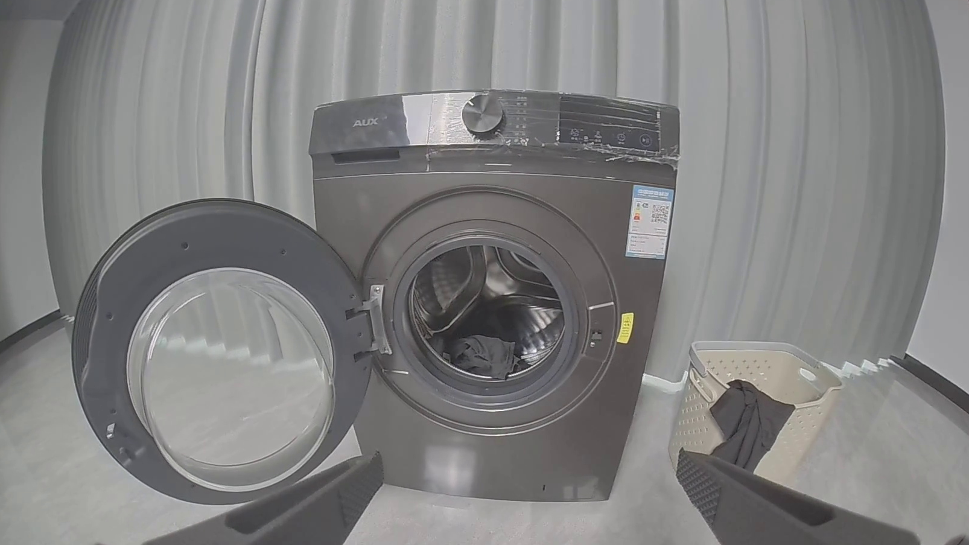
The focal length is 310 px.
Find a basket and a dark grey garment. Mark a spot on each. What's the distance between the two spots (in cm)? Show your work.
Basket: at (779, 369), depth ≈ 76.8 cm
Dark grey garment: at (485, 356), depth ≈ 72.7 cm
Gap across the image ≈ 86.3 cm
Depth gap = 76.8 - 72.7 = 4.1 cm
Straight-line distance = √(gap across the image² + depth gap²) = √(86.3² + 4.1²) = 86.4 cm
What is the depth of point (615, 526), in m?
0.619
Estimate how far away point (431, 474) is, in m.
0.653
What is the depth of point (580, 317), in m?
0.528
